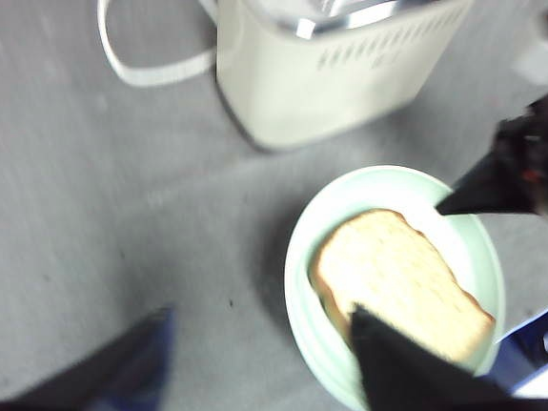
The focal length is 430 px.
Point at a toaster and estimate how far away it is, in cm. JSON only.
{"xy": [310, 69], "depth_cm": 38.4}
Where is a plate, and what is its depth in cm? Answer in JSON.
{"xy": [408, 191], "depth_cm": 37.5}
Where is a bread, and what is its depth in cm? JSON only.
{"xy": [378, 264], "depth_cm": 34.4}
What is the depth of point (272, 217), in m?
0.483
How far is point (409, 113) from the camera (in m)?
0.564
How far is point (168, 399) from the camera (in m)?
0.395
